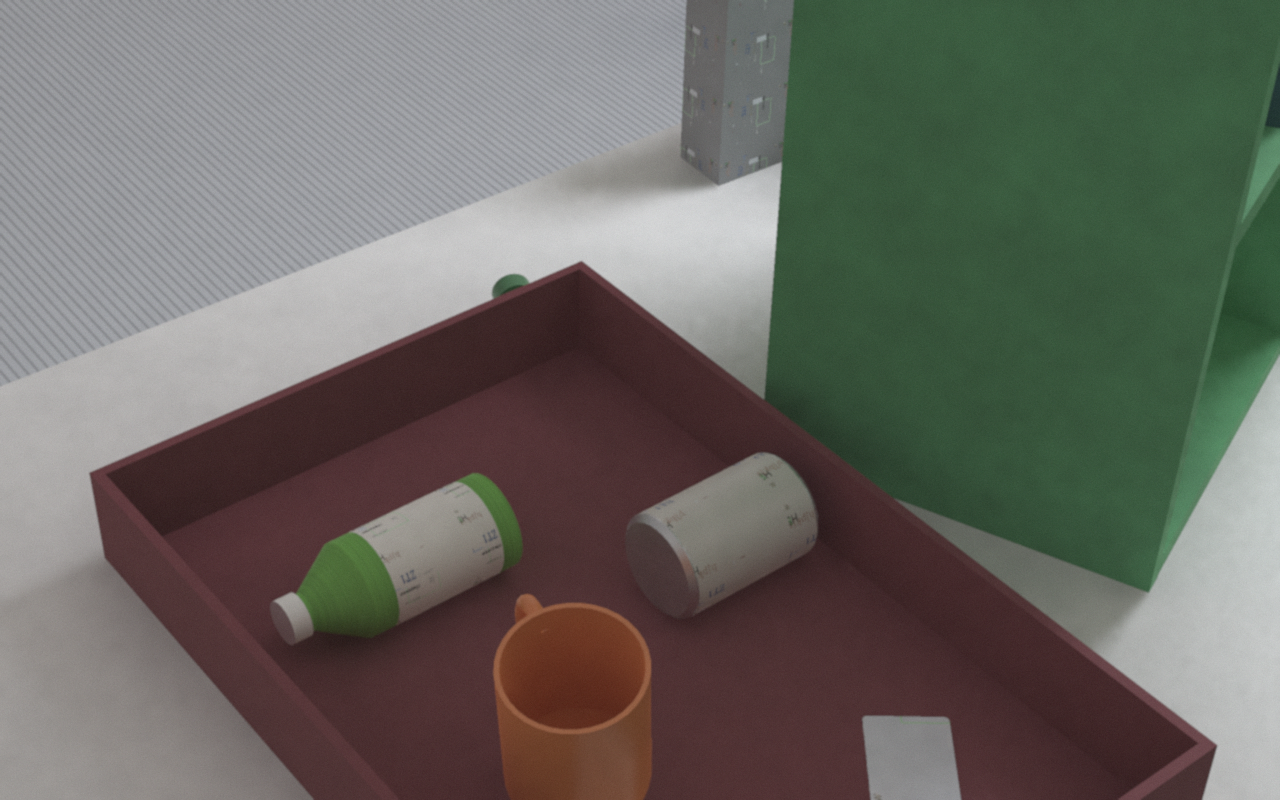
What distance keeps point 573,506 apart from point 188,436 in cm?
26.5

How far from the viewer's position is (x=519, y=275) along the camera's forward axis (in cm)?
164.7

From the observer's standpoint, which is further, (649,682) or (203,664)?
(203,664)

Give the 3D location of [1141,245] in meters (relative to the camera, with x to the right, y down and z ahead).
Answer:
(0.301, -0.093, 1.285)

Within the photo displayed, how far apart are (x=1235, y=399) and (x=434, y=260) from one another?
0.63 meters

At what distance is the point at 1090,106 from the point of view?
4.103 feet

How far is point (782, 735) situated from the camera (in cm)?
131.9

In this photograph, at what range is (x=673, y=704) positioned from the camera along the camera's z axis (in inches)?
52.65

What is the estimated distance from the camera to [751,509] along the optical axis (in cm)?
137.8

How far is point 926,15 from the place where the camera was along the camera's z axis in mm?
1273

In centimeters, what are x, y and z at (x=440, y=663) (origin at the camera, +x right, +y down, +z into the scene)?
(-12.7, 16.7, 136.0)

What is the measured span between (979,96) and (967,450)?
0.876 ft

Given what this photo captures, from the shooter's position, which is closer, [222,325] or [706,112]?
[222,325]

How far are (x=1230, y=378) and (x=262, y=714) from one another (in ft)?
2.48

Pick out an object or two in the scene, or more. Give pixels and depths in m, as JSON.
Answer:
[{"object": "mug", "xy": [573, 690], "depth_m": 1.265}, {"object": "bottle", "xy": [404, 563], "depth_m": 1.348}]

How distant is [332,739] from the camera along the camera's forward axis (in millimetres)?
1213

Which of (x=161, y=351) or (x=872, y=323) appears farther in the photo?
(x=161, y=351)

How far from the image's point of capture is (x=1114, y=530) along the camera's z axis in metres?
1.42
